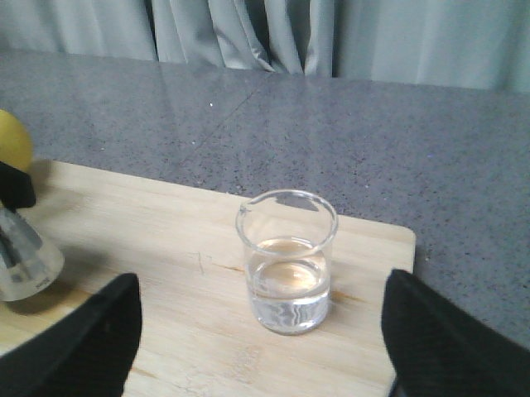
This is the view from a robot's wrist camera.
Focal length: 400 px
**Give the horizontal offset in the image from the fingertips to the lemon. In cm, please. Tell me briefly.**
19.0 centimetres to the left or so.

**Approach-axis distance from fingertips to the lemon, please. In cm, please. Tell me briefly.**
20.9 centimetres.

